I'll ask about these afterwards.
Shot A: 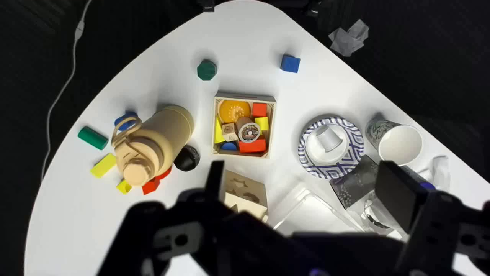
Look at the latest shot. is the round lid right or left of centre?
Left.
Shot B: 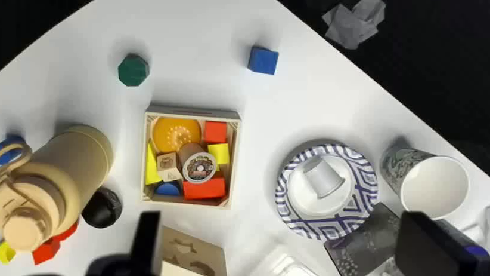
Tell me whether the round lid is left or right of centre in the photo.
Left.
